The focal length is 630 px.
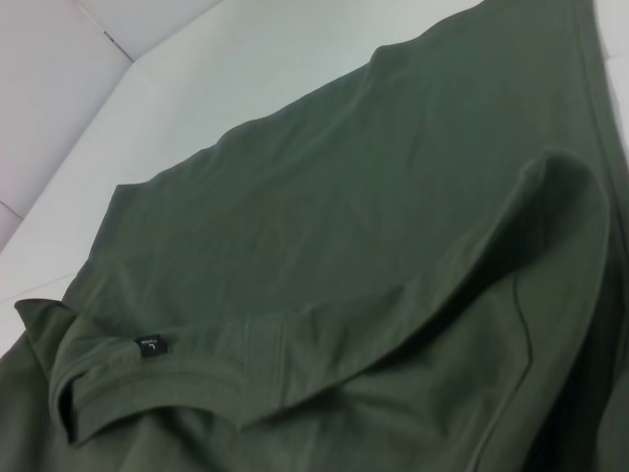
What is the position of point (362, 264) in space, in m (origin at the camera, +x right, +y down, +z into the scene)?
(0.029, 0.017, 0.379)

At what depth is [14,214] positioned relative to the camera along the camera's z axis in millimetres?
997

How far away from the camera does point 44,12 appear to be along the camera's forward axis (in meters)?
1.13

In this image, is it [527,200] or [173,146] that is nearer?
[527,200]

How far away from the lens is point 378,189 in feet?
1.39

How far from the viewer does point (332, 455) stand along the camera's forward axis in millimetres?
295

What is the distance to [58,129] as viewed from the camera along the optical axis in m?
1.09

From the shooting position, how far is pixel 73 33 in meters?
1.17

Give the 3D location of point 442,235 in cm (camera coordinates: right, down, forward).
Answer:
(7.1, 0.0, 35.2)

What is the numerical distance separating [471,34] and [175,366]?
32.5 cm

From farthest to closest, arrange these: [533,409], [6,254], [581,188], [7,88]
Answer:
[7,88] > [6,254] > [581,188] > [533,409]

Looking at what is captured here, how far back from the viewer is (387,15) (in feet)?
2.02

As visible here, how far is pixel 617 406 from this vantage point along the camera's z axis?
23.9cm

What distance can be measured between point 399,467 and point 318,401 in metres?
0.07

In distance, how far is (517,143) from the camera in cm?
36.9

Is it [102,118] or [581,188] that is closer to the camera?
[581,188]

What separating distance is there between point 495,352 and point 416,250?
0.303 feet

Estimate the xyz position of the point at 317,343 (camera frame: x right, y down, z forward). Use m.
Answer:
(0.001, 0.060, 0.354)

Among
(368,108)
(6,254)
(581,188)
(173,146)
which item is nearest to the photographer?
(581,188)

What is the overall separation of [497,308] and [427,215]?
0.09 m

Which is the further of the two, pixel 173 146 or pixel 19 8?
pixel 19 8

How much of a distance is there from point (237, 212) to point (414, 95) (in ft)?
0.56

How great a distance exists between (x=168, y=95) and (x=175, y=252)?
44.4 centimetres
